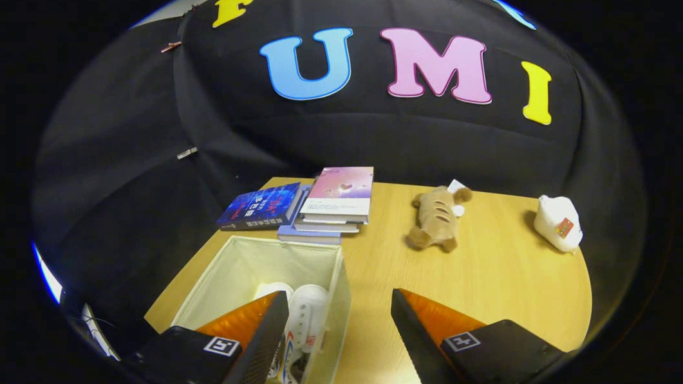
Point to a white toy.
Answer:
(557, 222)

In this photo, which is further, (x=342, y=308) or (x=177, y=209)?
(x=177, y=209)

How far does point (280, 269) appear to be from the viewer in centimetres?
32.3

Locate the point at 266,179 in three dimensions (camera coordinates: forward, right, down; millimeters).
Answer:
(952, -353, -74)

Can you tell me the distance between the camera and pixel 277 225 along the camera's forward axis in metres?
0.53

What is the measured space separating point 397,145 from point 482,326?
69.3 cm

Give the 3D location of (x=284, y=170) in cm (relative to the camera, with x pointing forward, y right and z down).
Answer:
(89.9, -24.6, -10.9)

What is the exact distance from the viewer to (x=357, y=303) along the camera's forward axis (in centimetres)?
33.9

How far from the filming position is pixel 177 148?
756 millimetres

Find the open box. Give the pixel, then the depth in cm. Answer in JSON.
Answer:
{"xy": [274, 266], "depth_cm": 32.2}

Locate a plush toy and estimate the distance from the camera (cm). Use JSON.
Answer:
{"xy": [435, 218], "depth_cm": 44.0}

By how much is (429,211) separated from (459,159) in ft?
1.09

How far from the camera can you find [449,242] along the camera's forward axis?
411mm

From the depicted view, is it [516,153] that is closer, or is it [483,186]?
[516,153]

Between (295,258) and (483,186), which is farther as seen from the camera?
(483,186)

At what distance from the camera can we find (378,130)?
686mm

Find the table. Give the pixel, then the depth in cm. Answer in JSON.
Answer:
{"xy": [503, 292], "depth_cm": 28.5}

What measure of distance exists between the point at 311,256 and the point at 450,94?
65.4 cm

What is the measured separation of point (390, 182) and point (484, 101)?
0.50m

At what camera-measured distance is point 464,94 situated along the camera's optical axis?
0.52 metres

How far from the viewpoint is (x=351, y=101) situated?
25.47 inches
